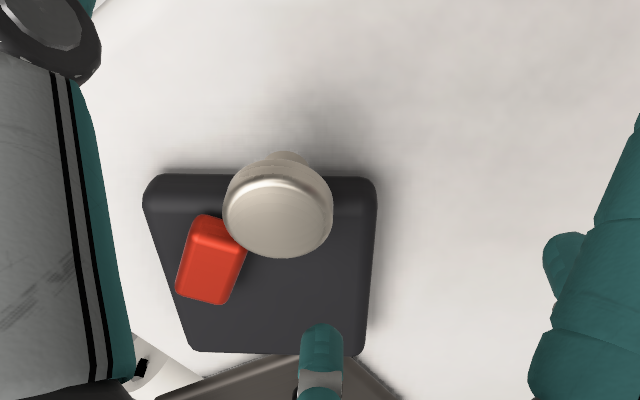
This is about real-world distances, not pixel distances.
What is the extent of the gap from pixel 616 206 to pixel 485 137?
0.21m

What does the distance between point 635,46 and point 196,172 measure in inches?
9.01

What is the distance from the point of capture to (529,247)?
0.964 ft

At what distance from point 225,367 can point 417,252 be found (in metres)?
0.21

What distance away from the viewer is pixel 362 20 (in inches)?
8.19

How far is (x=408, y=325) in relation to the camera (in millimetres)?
352

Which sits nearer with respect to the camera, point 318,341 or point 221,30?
point 318,341

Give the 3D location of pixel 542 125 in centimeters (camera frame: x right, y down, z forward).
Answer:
(11.5, -3.8, 23.8)

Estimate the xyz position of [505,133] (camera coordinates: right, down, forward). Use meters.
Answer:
(0.097, -0.035, 0.242)

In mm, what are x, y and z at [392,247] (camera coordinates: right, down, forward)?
(47, 31, 299)

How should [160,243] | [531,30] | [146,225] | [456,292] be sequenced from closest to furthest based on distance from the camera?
[531,30] < [160,243] < [146,225] < [456,292]

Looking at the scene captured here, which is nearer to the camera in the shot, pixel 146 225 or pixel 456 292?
pixel 146 225

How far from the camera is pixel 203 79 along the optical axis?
229 mm

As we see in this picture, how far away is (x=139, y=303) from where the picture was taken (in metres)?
0.35

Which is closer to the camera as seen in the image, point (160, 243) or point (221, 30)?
point (221, 30)

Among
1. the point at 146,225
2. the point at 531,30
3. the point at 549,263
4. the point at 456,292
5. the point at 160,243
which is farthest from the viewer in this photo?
the point at 456,292

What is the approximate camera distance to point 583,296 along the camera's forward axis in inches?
1.77

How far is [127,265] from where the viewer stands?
0.32 metres

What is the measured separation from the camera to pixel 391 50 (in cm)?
21.6

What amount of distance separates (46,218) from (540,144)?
248 millimetres

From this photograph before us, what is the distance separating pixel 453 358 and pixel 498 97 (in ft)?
0.77

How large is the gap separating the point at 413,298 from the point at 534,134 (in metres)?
0.14

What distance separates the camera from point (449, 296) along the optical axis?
0.33m
